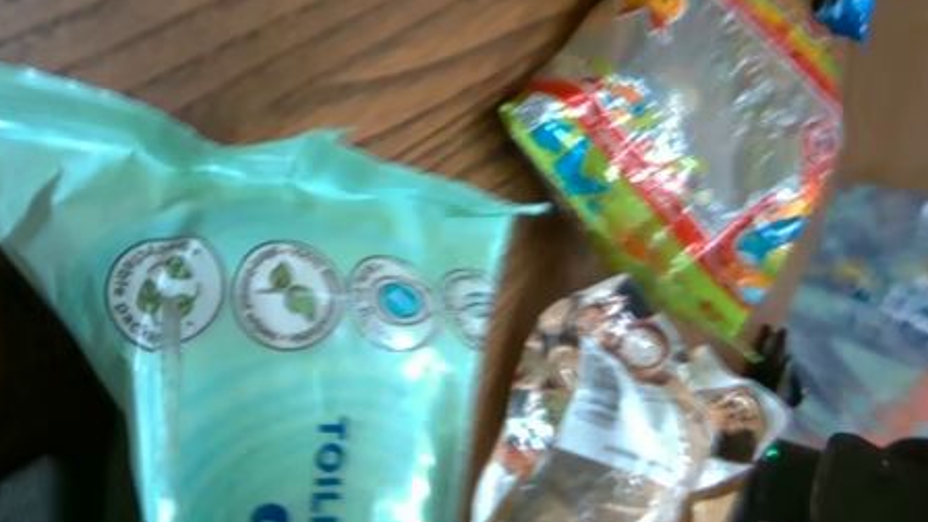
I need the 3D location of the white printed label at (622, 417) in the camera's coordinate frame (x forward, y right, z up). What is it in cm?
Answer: [22.7, 5.9, -6.3]
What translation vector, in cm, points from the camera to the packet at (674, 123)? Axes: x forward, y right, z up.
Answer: [20.7, 7.0, 3.3]
